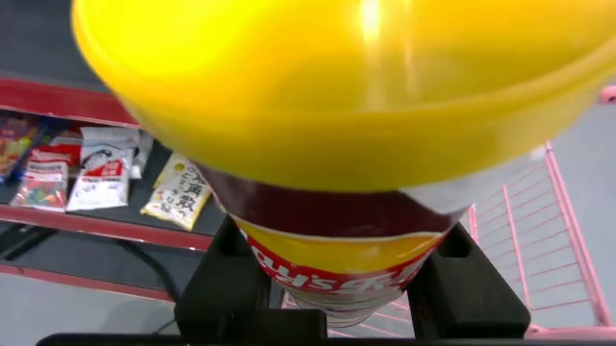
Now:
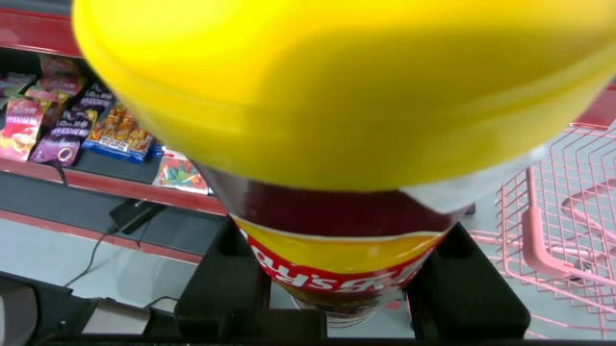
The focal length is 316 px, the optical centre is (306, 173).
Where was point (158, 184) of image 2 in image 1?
[15, 204]
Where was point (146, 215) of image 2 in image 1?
[33, 241]
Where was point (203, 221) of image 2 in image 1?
[94, 244]
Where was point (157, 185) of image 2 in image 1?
[15, 206]
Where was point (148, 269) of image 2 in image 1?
[32, 296]
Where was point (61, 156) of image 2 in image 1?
out of view
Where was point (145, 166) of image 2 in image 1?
[9, 188]
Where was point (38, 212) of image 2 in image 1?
out of view
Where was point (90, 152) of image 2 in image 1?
out of view
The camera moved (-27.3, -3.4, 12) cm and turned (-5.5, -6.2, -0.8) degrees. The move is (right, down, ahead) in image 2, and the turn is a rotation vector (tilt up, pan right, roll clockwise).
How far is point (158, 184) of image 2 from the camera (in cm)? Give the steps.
Same point in image 1: (15, 204)
Lens distortion: small
Corrected for the turn = (15, 204) rotated by (5.5, 6.2, 0.8) degrees = (73, 169)
Disparity in x = 73 - 158 = -85 px
Pixels from centre = 73 - 306 = -233 px
Depth = (focal length * move right - pixels from centre * move ahead) / disparity = (316 * (-27.3) - (-233) * 12) / (-85) = (-8626.8 - (-2796)) / (-85) = -5830.8 / (-85) = 68.6 cm
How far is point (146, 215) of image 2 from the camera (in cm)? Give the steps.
Same point in image 1: (33, 241)
Lens distortion: small
Corrected for the turn = (33, 241) rotated by (5.5, 6.2, 0.8) degrees = (90, 202)
Disparity in x = 90 - 146 = -56 px
Pixels from centre = 90 - 306 = -216 px
Depth = (focal length * move right - pixels from centre * move ahead) / disparity = (316 * (-27.3) - (-216) * 12) / (-56) = (-8626.8 - (-2592)) / (-56) = -6034.8 / (-56) = 107.8 cm
